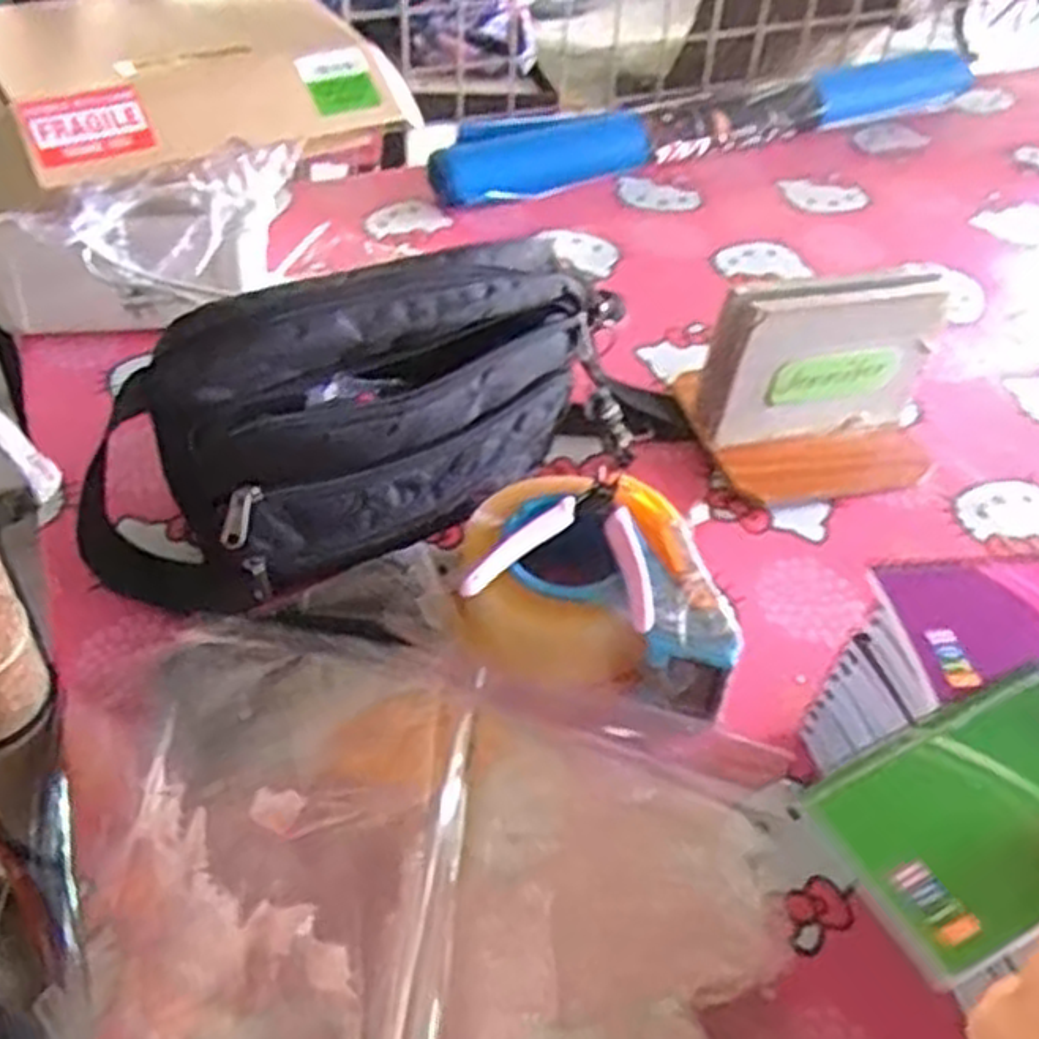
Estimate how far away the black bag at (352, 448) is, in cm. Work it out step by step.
Opposite edges: (77, 516), (621, 304)
Real size: about 34.2 cm
Apparent size = sqrt((621 - 77)^2 + (516 - 304)^2) = 584 px
Focal length: about 1030 px
Distance = focal length * real size / apparent size = 1030 * 34.2 / 584 = 60.3 cm
